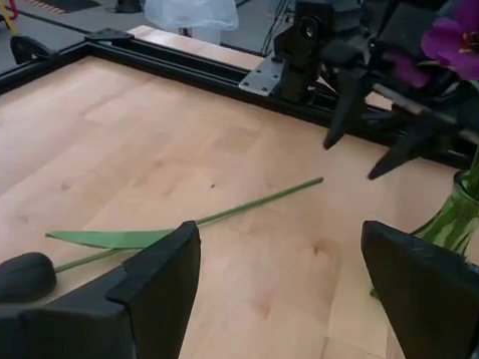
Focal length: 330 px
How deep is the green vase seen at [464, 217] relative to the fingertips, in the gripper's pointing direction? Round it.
9 cm
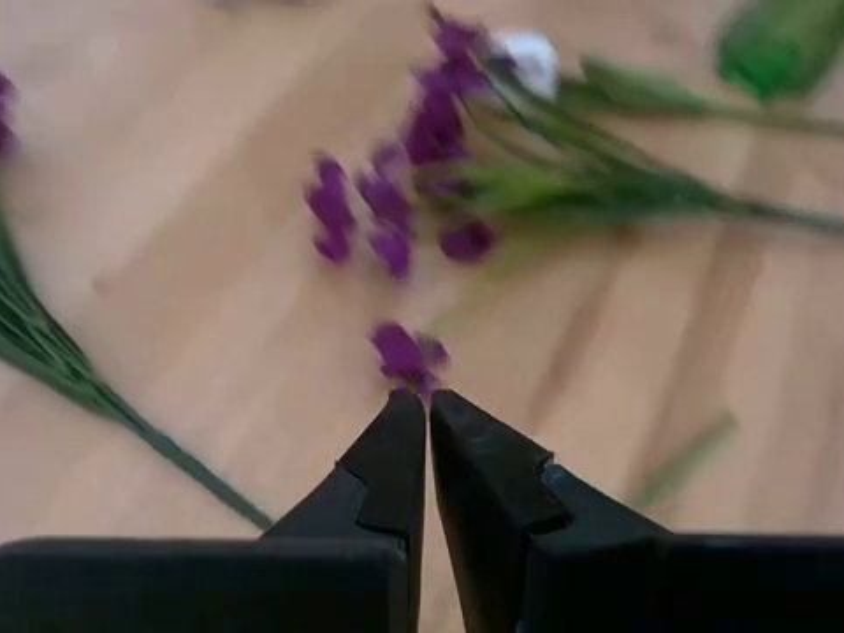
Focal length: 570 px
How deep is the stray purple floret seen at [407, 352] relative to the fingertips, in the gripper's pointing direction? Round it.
11 cm
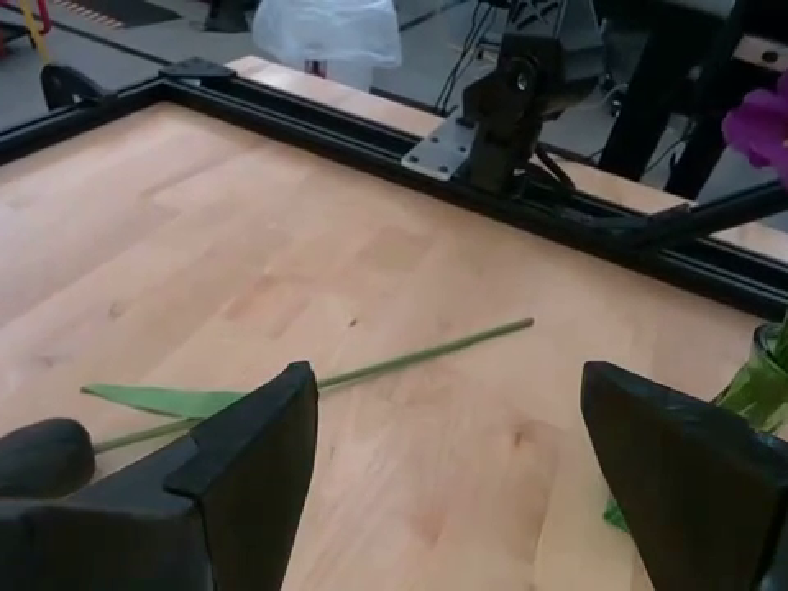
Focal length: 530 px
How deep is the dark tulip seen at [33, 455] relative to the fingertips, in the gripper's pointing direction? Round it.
9 cm
